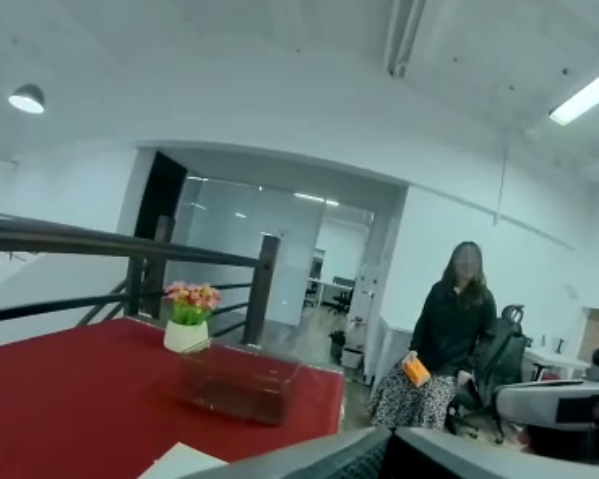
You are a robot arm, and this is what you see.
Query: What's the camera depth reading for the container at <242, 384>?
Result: About 0.40 meters
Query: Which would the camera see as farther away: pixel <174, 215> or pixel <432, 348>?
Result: Pixel <174, 215>
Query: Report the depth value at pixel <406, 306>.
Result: About 2.23 meters
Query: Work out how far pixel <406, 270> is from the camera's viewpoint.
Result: About 2.30 meters
